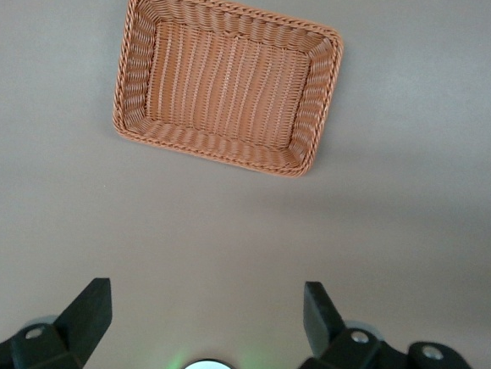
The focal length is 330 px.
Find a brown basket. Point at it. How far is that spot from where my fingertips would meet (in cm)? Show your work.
Where the fingertips would meet: pixel (208, 299), depth ≈ 16.4 cm
Brown basket: pixel (129, 78), depth ≈ 54.5 cm
Forward = object depth − fingertip depth = 54.5 − 16.4 = 38.1 cm
Right of the fingertips ≈ -15.6 cm
Down from the fingertips ≈ -22.3 cm
Total distance = √(forward² + right² + down²) = √(38.1² + (-15.6)² + (-22.3)²) = 46.8 cm
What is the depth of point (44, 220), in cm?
65.5
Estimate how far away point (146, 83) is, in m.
0.587
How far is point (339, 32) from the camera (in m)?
0.563
